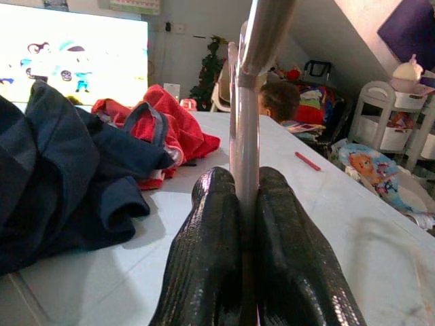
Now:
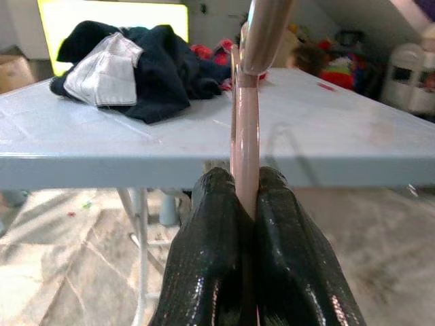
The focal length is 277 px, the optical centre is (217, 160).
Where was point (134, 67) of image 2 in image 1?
out of view
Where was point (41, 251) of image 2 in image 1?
out of view
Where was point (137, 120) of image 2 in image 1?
out of view
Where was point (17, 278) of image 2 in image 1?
out of view
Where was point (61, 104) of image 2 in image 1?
out of view
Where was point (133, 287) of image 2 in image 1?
out of view
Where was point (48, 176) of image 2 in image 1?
out of view
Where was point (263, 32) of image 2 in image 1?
on the gripper
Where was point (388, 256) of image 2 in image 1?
out of view
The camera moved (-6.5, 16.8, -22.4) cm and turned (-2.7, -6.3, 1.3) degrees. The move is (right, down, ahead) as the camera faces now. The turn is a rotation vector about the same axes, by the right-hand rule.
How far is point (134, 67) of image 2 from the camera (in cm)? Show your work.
Same point in image 1: out of view, so can't triangulate
Estimated depth ≈ 38.7 cm
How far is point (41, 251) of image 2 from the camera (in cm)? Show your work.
Same point in image 1: out of view, so can't triangulate
Estimated depth ≈ 111.7 cm
